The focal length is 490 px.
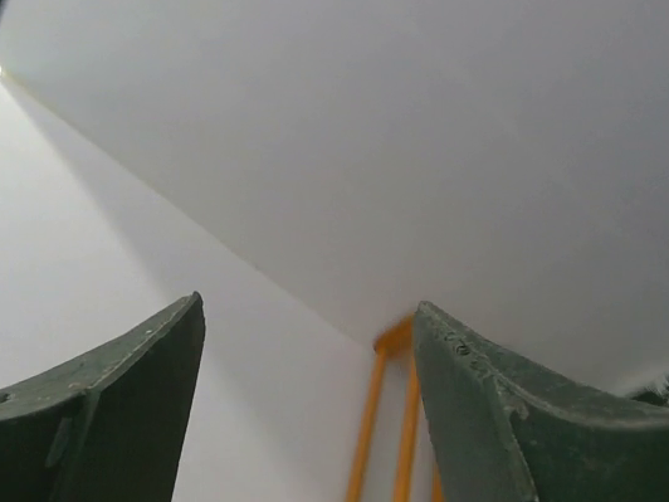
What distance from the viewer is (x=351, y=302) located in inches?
29.49

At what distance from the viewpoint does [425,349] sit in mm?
130

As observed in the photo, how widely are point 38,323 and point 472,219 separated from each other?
0.52 m

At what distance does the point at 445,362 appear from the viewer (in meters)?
0.11

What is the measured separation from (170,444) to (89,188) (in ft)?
1.93

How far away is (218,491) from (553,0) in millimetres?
610

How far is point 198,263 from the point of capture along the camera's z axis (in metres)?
0.66

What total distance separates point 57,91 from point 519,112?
1.933 feet

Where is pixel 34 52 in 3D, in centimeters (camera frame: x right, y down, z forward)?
(-38.8, -25.7, 61.1)

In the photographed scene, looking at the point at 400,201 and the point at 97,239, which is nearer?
the point at 97,239

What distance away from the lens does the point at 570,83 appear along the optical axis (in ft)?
1.80

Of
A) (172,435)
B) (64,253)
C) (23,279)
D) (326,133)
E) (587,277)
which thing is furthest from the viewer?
(587,277)

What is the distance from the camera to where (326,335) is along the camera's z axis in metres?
0.75

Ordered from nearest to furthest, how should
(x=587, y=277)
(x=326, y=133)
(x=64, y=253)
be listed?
(x=64, y=253), (x=326, y=133), (x=587, y=277)

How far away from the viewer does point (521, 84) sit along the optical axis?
21.92 inches

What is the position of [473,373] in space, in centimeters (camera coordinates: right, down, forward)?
(2.5, 2.2, 9.1)

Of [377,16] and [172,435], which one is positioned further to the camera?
[377,16]

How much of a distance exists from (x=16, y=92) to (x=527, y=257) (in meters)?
0.71

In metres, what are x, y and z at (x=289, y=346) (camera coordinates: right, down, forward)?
(-0.063, 0.133, 0.688)

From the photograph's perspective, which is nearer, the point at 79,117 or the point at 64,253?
the point at 64,253

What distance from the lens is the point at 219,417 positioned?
0.55 meters

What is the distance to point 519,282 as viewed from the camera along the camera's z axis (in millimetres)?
687

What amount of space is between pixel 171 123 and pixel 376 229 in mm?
308
